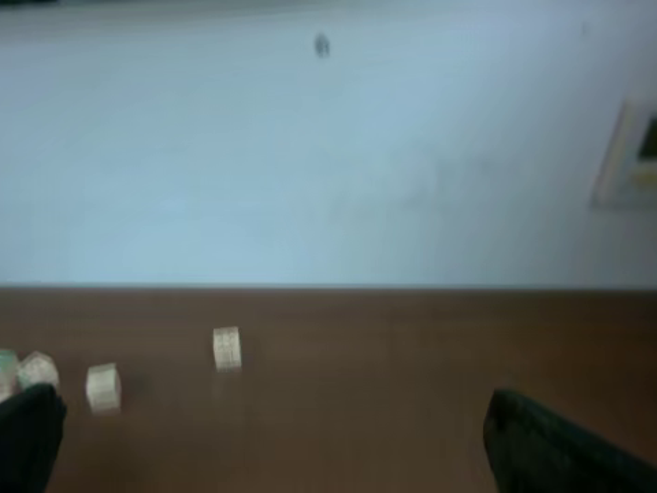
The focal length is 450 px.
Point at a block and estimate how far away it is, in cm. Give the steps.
Location: (103, 378)
Opposite edges: (86, 390), (119, 387)
Size in the image = √((119 − 86)² + (390 − 387)²) = 33 px
True size ≈ 3.5 cm
Depth = focal length × true size / size in the image = 450 × 3.5 / 33 = 47.7 cm
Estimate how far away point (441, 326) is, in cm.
58.2
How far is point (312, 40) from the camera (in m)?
0.50
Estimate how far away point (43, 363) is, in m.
0.52
